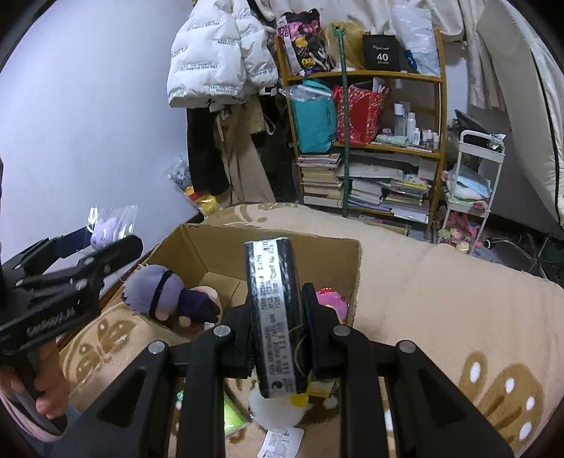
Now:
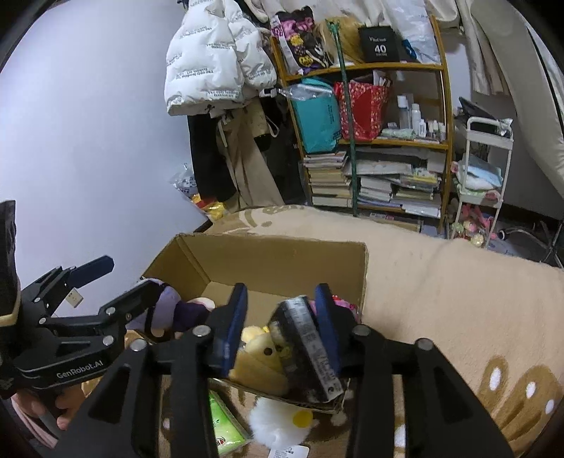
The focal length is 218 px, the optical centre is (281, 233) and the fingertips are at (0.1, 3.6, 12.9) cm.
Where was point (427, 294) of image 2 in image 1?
[412, 292]
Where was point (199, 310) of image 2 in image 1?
[202, 298]
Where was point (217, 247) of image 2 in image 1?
[220, 238]
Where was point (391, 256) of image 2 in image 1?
[380, 256]
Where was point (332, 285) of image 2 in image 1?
[324, 279]
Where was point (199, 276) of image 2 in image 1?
[198, 266]
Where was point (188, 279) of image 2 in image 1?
[189, 268]
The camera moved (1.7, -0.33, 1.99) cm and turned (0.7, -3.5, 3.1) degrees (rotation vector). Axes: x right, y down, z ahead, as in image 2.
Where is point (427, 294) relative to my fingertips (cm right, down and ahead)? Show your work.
Same point in image 1: (412, 292)
Lens distortion: too large to triangulate
Depth by eye ≈ 23.8 cm
Right of the camera ≈ 19.7 cm
Down from the camera ≈ 8.1 cm
Offset = (right, down, depth) − fingertips = (19.7, 8.1, 23.8) − (0.1, 3.6, 12.9) = (19.6, 4.5, 10.9) cm
Would closing now pinch that exact spot? no
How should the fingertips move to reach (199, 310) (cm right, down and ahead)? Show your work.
Same point in image 1: (202, 298)
Lens distortion: too large to triangulate
Depth by eye ≈ 20.3 cm
Right of the camera ≈ -8.4 cm
Down from the camera ≈ 7.9 cm
Offset = (right, down, depth) − fingertips = (-8.4, 7.9, 20.3) − (0.1, 3.6, 12.9) = (-8.5, 4.3, 7.4) cm
Would closing now pinch that exact spot? no
